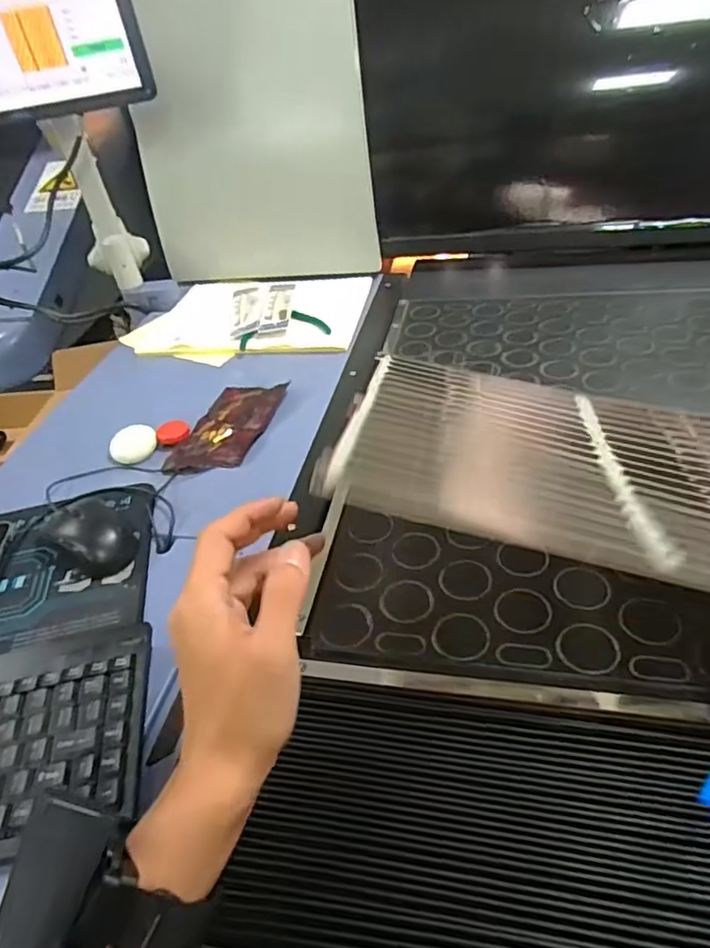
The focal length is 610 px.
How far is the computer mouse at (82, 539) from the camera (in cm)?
56.6
